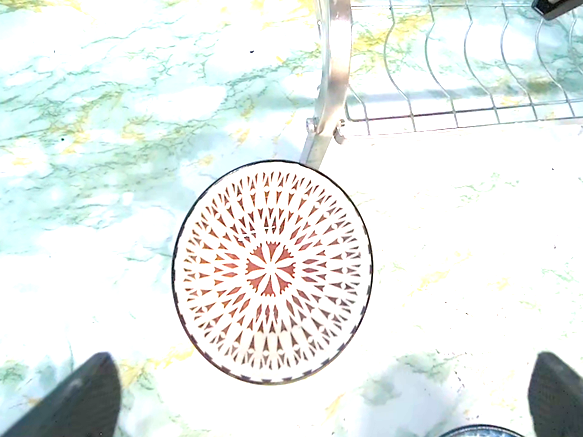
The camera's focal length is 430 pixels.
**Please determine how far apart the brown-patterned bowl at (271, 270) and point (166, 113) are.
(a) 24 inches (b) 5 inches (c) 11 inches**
b

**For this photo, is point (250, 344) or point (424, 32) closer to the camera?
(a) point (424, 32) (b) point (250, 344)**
b

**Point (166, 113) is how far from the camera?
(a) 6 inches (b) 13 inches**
b

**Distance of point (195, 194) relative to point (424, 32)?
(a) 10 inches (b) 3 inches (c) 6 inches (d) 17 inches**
a

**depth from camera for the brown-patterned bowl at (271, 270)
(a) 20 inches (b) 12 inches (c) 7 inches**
b

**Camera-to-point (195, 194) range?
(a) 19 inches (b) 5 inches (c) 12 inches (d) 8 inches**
c

